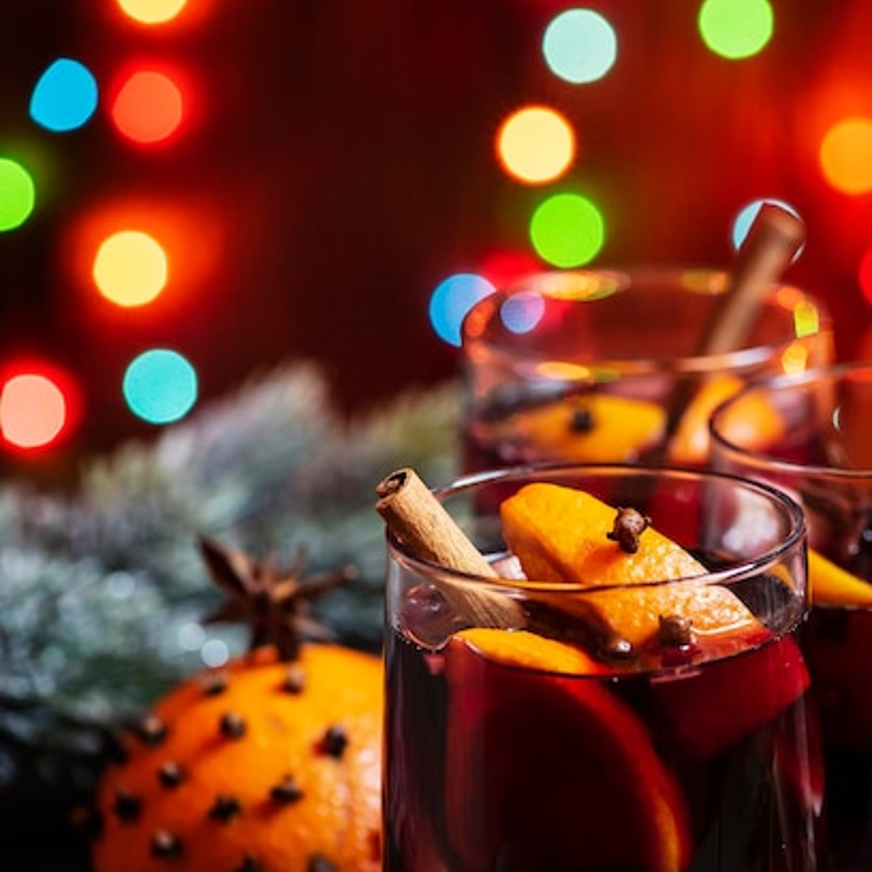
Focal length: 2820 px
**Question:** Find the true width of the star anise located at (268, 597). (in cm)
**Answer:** 3 cm

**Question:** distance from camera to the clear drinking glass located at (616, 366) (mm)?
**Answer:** 576 mm

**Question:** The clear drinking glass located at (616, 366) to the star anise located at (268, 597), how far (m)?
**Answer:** 0.09 m

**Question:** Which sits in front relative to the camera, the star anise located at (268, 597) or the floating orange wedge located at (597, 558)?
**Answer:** the floating orange wedge

